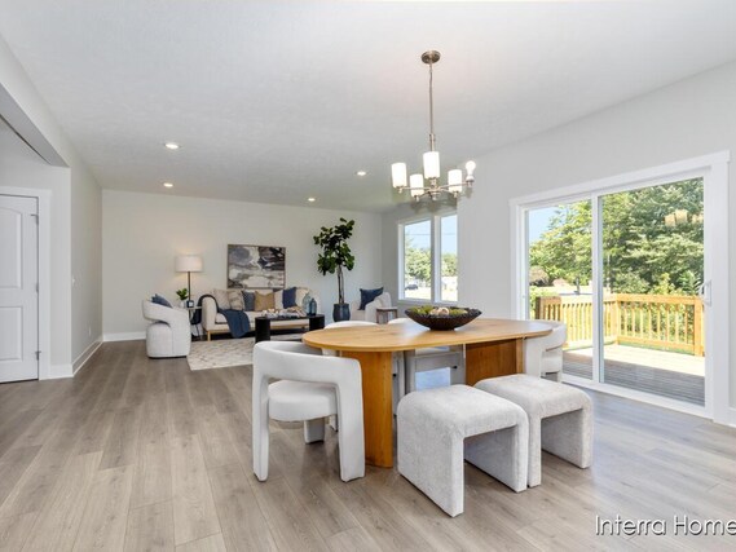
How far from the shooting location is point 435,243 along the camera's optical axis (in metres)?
7.07

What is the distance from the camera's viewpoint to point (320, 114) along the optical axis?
351 cm

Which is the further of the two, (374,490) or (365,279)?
(365,279)

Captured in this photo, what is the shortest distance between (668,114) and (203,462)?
4.21 meters

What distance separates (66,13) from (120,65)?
0.51 metres

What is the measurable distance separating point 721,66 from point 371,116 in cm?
260

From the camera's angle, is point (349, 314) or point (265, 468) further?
point (349, 314)

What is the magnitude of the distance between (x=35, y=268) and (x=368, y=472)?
13.1 ft

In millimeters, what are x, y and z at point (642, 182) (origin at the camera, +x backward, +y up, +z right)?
(-3385, 791, 2322)

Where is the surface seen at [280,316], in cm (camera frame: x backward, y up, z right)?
(-616, -65, -142)

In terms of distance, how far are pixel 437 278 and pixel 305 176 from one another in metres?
3.01

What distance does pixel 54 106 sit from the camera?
3191 millimetres

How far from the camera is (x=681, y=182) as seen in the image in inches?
126

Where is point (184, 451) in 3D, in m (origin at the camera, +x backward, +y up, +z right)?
(-2.35, -1.09, -1.14)

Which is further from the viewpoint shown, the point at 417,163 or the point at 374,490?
the point at 417,163

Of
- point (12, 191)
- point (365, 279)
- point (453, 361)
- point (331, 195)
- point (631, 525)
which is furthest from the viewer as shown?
point (365, 279)

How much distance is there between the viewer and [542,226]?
14.1ft

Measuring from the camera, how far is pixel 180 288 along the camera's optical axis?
685 cm

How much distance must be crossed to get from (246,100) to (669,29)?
9.72 ft

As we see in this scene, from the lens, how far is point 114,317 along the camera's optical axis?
6370 millimetres

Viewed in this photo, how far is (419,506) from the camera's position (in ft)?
5.95

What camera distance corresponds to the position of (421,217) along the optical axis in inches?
293

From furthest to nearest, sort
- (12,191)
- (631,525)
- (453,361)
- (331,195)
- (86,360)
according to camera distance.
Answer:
(331,195)
(86,360)
(12,191)
(453,361)
(631,525)
